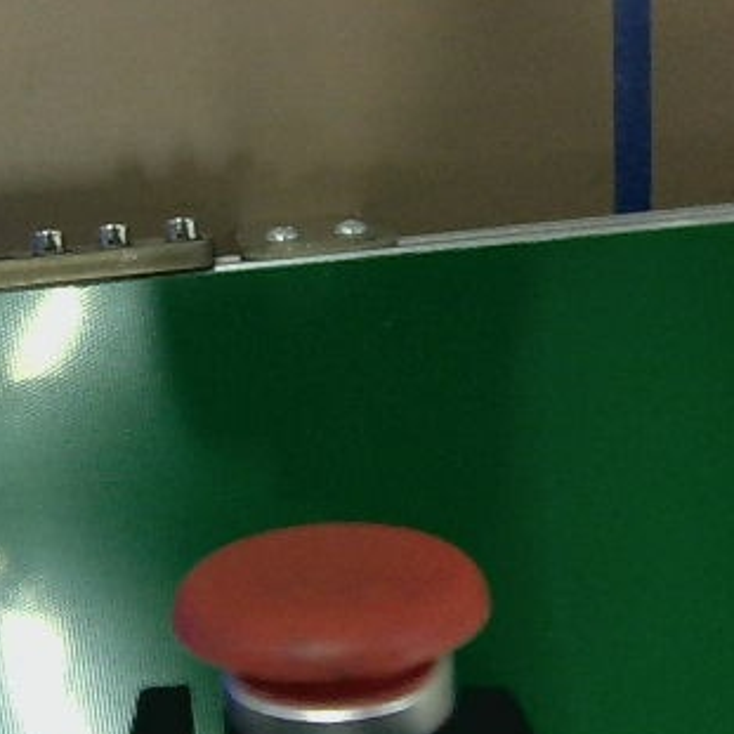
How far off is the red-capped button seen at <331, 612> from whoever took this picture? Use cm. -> 14.4cm
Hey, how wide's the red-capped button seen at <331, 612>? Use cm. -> 4.3cm
